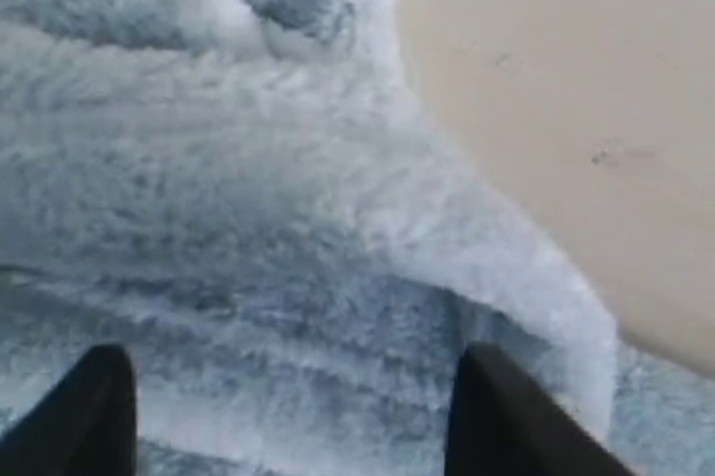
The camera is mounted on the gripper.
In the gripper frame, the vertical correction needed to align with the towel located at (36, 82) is 3cm up.
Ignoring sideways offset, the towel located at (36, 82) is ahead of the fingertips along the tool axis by 3cm.
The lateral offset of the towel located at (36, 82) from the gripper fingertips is 4cm left.
